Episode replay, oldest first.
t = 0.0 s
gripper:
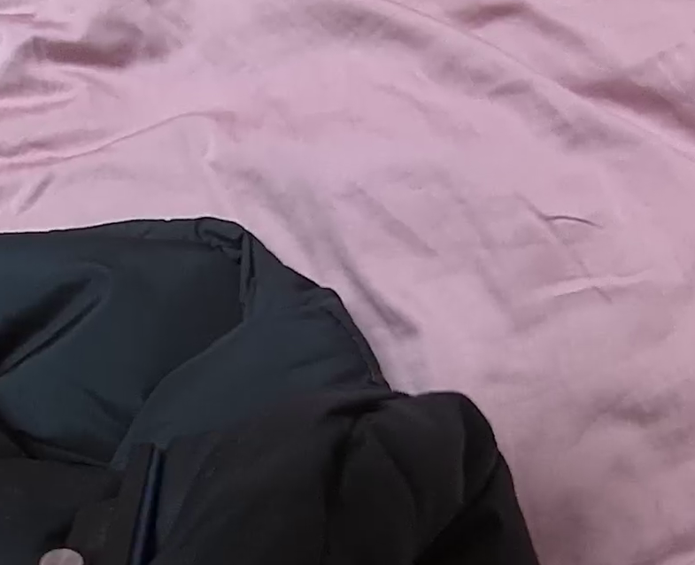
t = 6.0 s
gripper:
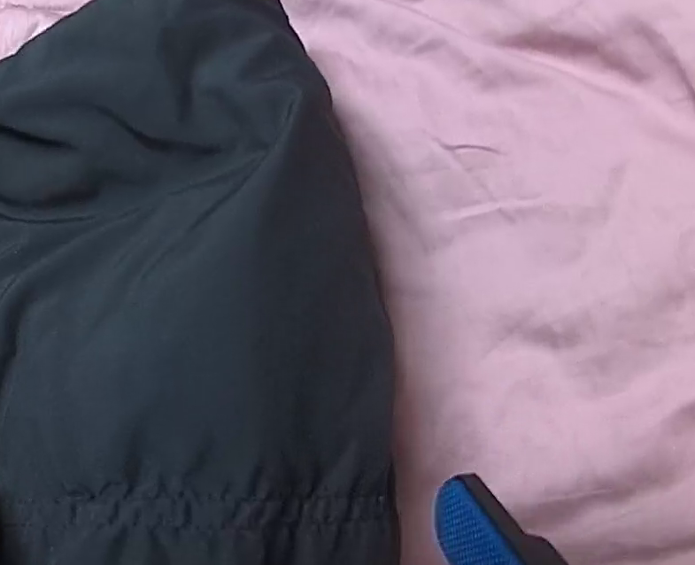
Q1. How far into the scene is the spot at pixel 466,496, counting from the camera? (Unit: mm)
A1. The spot at pixel 466,496 has a depth from the camera of 108mm.

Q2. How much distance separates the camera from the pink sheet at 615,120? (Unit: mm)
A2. The pink sheet at 615,120 is at a depth of 173mm.

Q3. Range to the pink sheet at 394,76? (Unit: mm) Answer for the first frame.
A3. The camera's distance to the pink sheet at 394,76 comes out to 185mm.

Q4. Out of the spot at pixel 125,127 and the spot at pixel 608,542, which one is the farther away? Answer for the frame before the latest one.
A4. Given the spot at pixel 125,127 and the spot at pixel 608,542, the farther one from the lens is the spot at pixel 125,127.

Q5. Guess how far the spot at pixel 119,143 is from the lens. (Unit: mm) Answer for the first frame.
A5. The camera sees the spot at pixel 119,143 at a depth of 204mm.

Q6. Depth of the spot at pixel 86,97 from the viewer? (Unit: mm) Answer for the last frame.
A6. From the lens, the spot at pixel 86,97 is about 166mm away.

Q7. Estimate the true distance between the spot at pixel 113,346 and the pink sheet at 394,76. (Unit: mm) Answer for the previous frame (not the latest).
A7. Between the spot at pixel 113,346 and the pink sheet at 394,76, the distance is 134mm.

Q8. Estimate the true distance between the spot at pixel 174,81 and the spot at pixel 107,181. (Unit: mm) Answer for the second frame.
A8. The real-world distance between the spot at pixel 174,81 and the spot at pixel 107,181 is approximately 42mm.

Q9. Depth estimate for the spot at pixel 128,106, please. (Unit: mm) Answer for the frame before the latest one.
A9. The depth at the spot at pixel 128,106 is 208mm.

